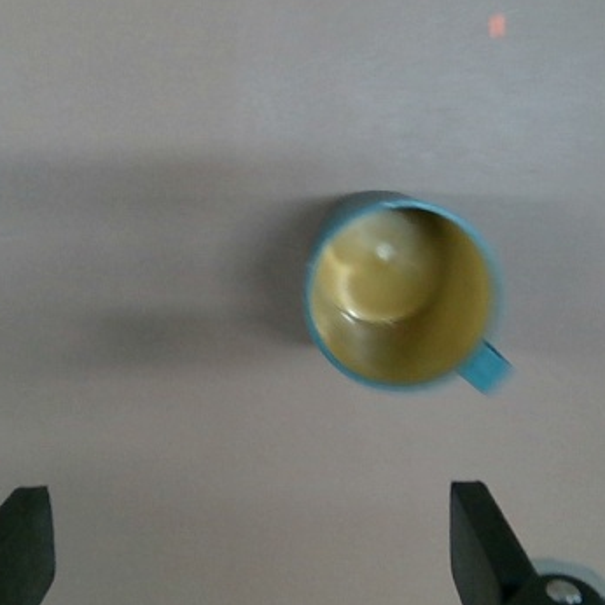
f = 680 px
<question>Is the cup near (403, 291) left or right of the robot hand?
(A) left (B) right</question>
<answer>B</answer>
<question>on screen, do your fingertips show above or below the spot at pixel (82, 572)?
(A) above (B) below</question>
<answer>A</answer>
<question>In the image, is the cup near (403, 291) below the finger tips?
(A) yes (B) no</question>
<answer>B</answer>
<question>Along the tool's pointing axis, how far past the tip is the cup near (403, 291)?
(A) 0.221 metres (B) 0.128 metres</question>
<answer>A</answer>
